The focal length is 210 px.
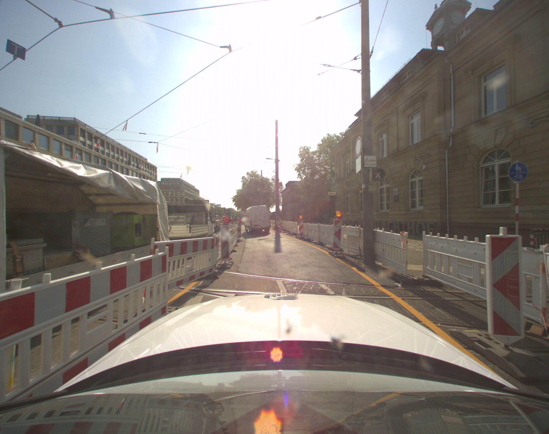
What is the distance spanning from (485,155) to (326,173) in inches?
1329

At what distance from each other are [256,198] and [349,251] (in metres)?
60.7

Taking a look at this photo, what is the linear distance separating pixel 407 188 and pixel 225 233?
532 inches

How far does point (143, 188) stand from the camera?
187 inches

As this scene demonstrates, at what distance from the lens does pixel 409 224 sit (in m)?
13.5

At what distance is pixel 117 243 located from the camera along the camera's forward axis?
473cm

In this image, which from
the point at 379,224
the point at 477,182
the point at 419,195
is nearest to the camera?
the point at 477,182

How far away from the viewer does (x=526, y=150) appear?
849 centimetres

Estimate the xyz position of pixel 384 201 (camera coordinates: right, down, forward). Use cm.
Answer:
(891, -118, 1720)

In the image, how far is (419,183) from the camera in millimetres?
13688

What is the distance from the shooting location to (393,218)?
1585 centimetres

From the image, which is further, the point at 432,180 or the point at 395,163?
the point at 395,163

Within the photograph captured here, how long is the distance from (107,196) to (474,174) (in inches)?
614

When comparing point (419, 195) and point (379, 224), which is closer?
point (419, 195)

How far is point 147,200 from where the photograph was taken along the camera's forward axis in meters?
4.80

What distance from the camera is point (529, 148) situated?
838 cm

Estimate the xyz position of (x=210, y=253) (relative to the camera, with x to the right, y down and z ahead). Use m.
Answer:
(-1.77, 0.96, 5.33)

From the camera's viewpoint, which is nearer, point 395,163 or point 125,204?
point 125,204

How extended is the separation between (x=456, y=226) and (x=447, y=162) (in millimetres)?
3656

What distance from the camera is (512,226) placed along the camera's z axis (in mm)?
8939

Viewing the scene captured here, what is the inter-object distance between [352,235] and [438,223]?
7.68 m

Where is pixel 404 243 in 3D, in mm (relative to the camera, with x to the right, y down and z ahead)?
(2954, 646, 4820)

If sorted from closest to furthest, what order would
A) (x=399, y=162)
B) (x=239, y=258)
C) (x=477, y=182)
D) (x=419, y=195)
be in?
(x=239, y=258), (x=477, y=182), (x=419, y=195), (x=399, y=162)
